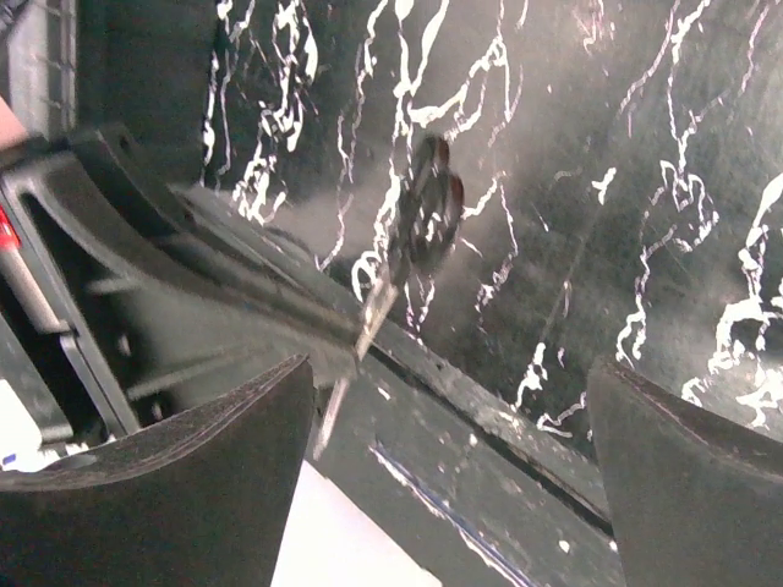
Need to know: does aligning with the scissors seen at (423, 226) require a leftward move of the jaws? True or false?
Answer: true
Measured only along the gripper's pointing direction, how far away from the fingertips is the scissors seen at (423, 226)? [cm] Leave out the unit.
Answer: 15.5
